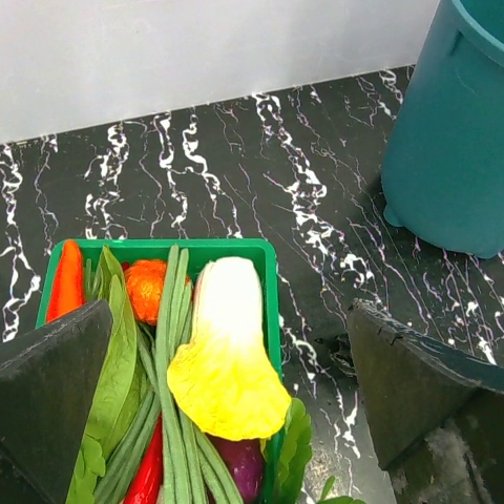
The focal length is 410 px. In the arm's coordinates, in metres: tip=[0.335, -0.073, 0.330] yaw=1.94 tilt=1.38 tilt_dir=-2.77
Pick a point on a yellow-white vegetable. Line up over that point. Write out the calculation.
Yellow-white vegetable: at (224, 382)
Spot straight below the gripper: (228, 404)
Offset right in the picture ~ -0.004 m
Offset up in the picture ~ 0.018 m
Picture right, in the arm's axes = (cos(yaw), sin(yaw)) = (cos(1.94), sin(1.94)) = (-0.361, 0.933)
Picture up, in the arm's axes = (-sin(yaw), cos(yaw)) = (-0.933, -0.361)
Move = offset right * picture right + offset up * picture up = -0.004 * (-0.361, 0.933) + 0.018 * (-0.933, -0.361) = (-0.015, -0.010) m
New position = tip + move = (0.335, -0.073) + (-0.015, -0.010) = (0.320, -0.083) m
Distance to move = sqrt((-0.015)**2 + (-0.010)**2) = 0.018 m
Lined up to begin with (within 0.02 m)? 0.018 < 0.02, so yes
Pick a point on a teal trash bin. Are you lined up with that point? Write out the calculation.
Teal trash bin: at (474, 168)
Spot straight below the gripper: (228, 404)
Offset right in the picture ~ 0.229 m
Offset up in the picture ~ 0.202 m
Picture right, in the arm's axes = (cos(yaw), sin(yaw)) = (cos(1.94), sin(1.94)) = (-0.361, 0.933)
Picture up, in the arm's axes = (-sin(yaw), cos(yaw)) = (-0.933, -0.361)
Move = offset right * picture right + offset up * picture up = 0.229 * (-0.361, 0.933) + 0.202 * (-0.933, -0.361) = (-0.271, 0.141) m
New position = tip + move = (0.335, -0.073) + (-0.271, 0.141) = (0.064, 0.068) m
Distance to move = sqrt((-0.271)**2 + 0.141**2) = 0.305 m
Lined up (within 0.02 m)? 0.305 >= 0.02, so no
